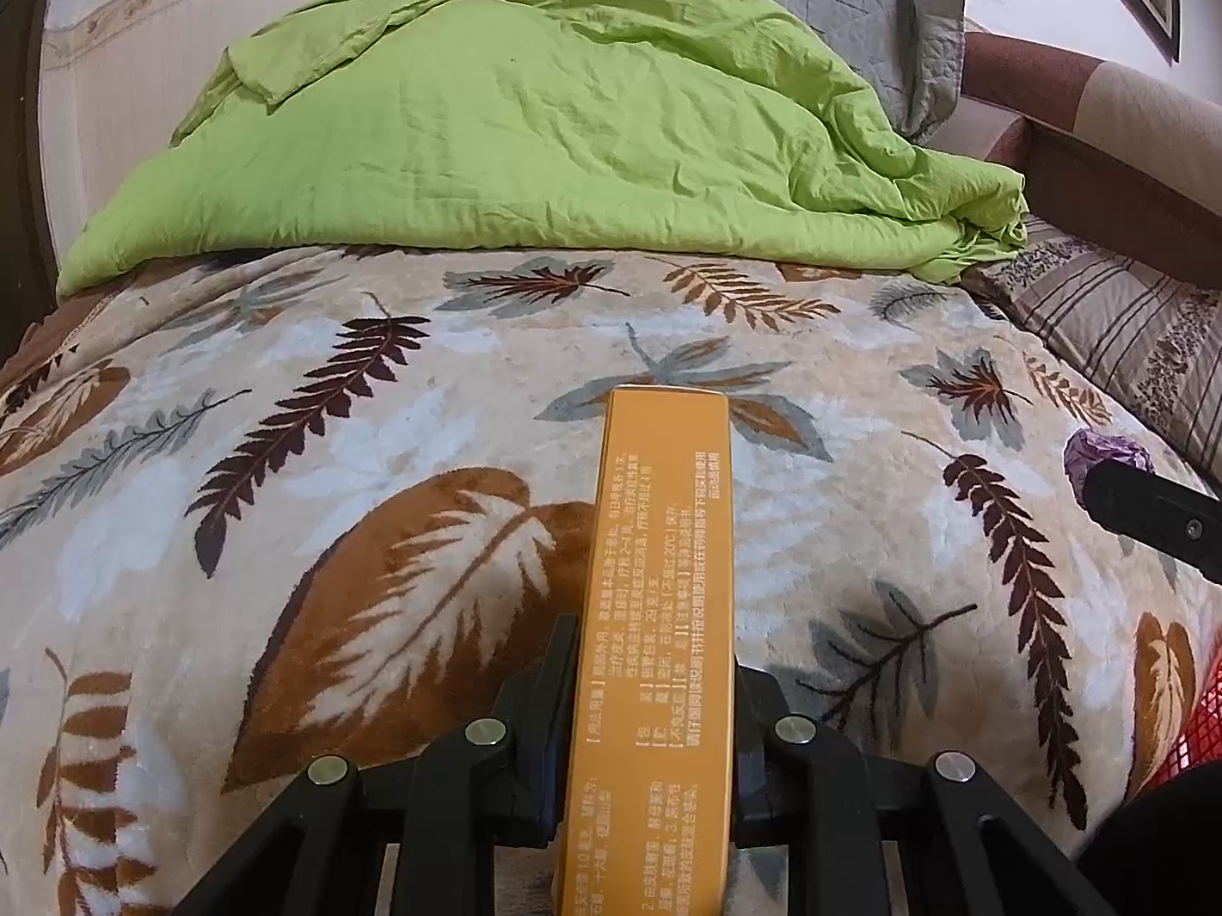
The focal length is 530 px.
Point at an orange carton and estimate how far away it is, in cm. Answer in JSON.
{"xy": [645, 830], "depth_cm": 6.5}
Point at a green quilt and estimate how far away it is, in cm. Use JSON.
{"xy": [459, 100], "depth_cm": 42.3}
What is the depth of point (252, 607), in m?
0.148
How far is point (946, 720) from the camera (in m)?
0.157
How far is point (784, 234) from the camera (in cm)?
50.7
